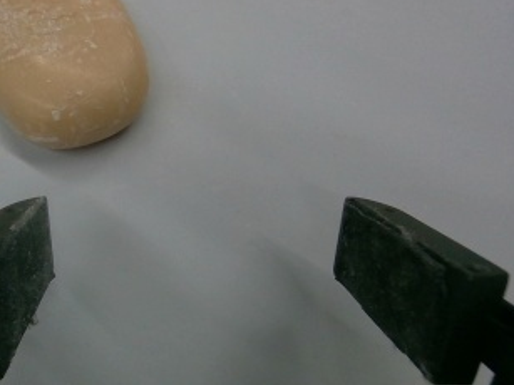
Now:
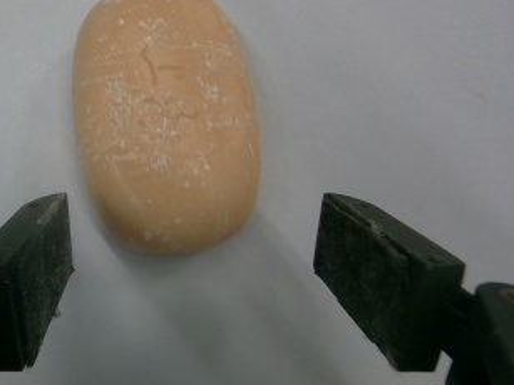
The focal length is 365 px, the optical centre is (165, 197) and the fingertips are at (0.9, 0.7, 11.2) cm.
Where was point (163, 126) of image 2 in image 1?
[48, 26]
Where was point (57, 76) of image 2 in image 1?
out of view
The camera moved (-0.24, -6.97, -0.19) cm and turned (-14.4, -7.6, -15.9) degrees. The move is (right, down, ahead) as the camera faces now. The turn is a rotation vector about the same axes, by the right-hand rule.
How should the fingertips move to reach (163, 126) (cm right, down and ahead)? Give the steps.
Match in image 1: (48, 26)
Lens distortion: small
Corrected for the turn = (48, 26) rotated by (14.4, 7.6, 15.9) degrees = (155, -121)
Disparity in y = -121 - 126 = -247 px
Pixels from centre = -121 - 197 = -318 px
Depth = (focal length · move down - pixels from centre · move ahead) / disparity = (365 · (-6.97) - (-318) · (-0.19)) / (-247) = (-2544.05 - 60.42) / (-247) = -2604.47 / (-247) = 10.5 cm
Right of the camera = (x - centre x) · depth / focal length = (163 - 165) · 10.5 / 365 = -0.1 cm
Down from the camera = (y - centre y) · depth / focal length = (126 - 197) · 10.5 / 365 = -2.0 cm
From the fingertips = (right, down, depth) - fingertips = (-0.1, -2.0, 10.5) - (0.9, 0.7, 11.2) = (-1.0, -2.7, -0.7) cm
Is that point where the fingertips would close? no
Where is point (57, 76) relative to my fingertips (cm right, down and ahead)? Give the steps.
Match in image 1: out of view, so can't triangulate
Depth by eye ≈ 13.6 cm
Right of the camera = (x - centre x) · depth / focal length = (57 - 165) · 13.6 / 365 = -4.0 cm
Down from the camera = (y - centre y) · depth / focal length = (76 - 197) · 13.6 / 365 = -4.5 cm
From the fingertips = (right, down, depth) - fingertips = (-4.0, -4.5, 13.6) - (0.9, 0.7, 11.2) = (-4.9, -5.2, 2.4) cm
Is that point where the fingertips would close? no
